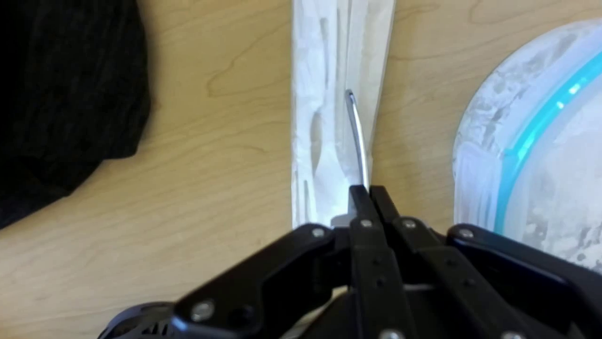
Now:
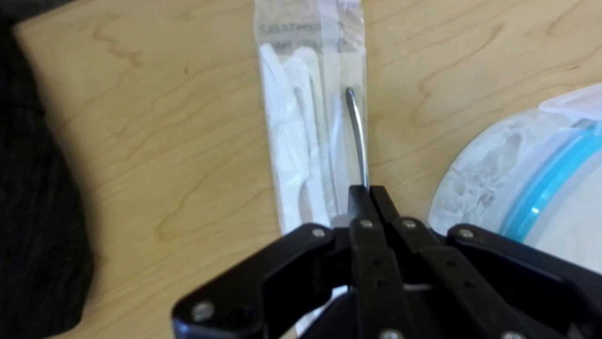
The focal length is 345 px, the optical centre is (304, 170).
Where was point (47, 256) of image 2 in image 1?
[115, 83]
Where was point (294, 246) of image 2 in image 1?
on the gripper
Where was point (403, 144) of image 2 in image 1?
[455, 39]
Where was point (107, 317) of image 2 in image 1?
[157, 159]
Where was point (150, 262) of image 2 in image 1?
[197, 115]
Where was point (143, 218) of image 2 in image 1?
[196, 71]
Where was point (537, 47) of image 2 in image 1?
out of view
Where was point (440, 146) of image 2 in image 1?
[493, 48]
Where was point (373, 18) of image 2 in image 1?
out of view
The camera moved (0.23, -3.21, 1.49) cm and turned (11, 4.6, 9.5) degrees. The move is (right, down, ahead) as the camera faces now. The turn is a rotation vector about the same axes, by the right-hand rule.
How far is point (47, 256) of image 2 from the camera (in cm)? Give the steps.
Match in image 1: (115, 83)
Lens distortion: small
Corrected for the turn = (115, 83) rotated by (-11, -4.6, -9.5) degrees = (75, 183)
Shift in y = 183 − 256 = -73 px
Pixels from centre = 183 − 170 = 13 px
Depth = (focal length × move down − pixels from centre × move ahead) / shift = (345 × (-3.21) − 13 × 1.49) / (-73) = (-1107.45 − 19.37) / (-73) = -1126.82 / (-73) = 15.4 cm
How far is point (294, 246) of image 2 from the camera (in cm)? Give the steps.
Match in image 1: it moves with the camera, so can't triangulate
Depth by eye ≈ 11.2 cm
